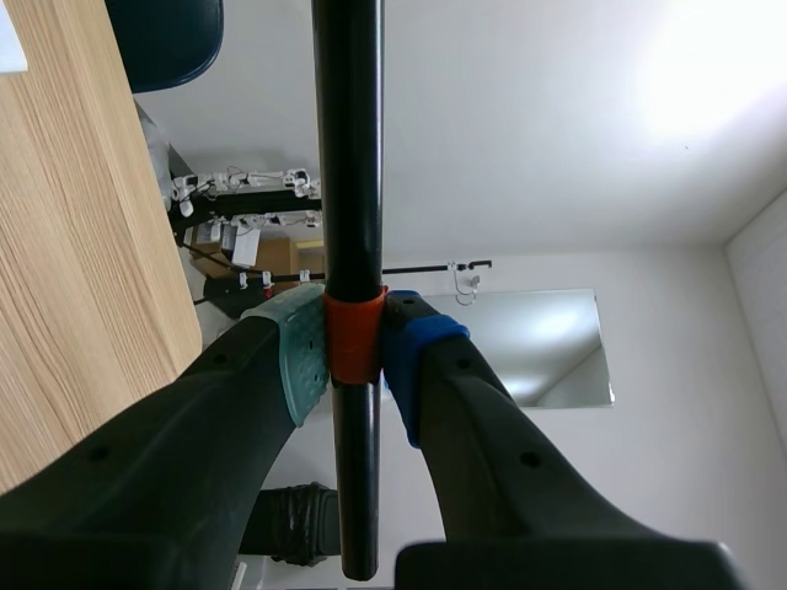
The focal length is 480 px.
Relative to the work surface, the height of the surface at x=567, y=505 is 335 mm.
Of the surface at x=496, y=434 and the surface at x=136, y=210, the surface at x=496, y=434 is higher.
